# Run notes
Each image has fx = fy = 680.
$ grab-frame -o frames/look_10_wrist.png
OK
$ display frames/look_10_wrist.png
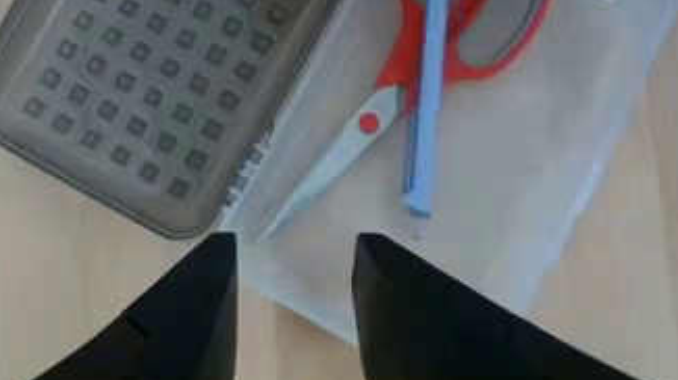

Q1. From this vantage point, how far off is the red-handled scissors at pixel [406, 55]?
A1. 13.3 in.

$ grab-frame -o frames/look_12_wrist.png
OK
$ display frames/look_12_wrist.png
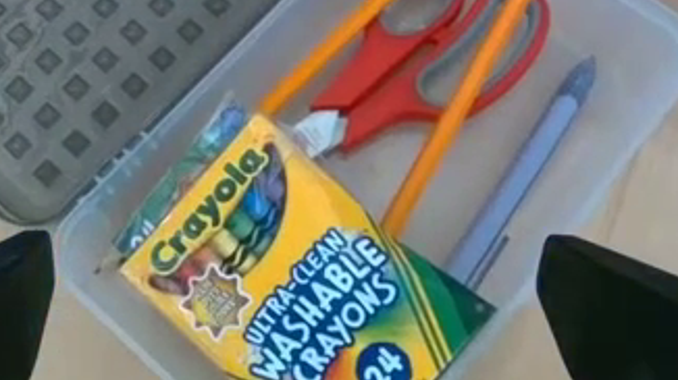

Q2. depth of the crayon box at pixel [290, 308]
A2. 8.2 in.

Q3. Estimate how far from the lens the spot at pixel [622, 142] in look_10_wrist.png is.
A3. 13.9 in.

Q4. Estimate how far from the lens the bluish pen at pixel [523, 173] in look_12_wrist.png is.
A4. 10.6 in.

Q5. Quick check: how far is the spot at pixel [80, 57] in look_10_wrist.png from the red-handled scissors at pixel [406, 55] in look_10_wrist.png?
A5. 6.6 in.

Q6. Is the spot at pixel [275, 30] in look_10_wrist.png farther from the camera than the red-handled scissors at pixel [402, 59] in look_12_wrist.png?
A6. Yes.

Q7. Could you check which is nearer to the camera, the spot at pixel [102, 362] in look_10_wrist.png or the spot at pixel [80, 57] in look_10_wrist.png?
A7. The spot at pixel [102, 362] in look_10_wrist.png.

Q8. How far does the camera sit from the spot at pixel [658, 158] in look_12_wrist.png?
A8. 11.3 in.

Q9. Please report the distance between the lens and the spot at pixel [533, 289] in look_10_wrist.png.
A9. 13.5 in.

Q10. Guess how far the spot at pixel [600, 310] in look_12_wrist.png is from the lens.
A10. 3.9 in.

